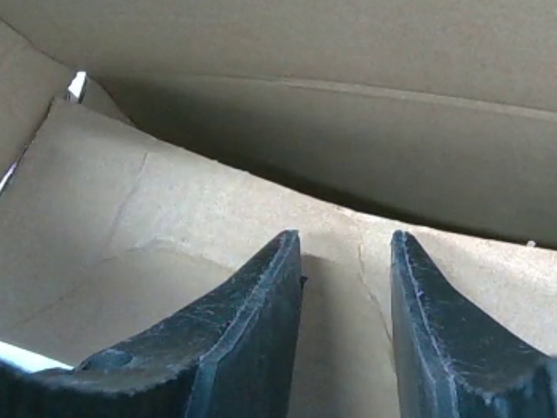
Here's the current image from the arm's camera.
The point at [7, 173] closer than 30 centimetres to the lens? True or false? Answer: True.
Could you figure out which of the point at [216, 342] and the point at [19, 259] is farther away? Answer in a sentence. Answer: Between the point at [216, 342] and the point at [19, 259], the object deeper in the scene is the point at [19, 259].
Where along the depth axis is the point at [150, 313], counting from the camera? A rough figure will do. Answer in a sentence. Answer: From where the picture was taken, the point at [150, 313] is about 15 centimetres away.
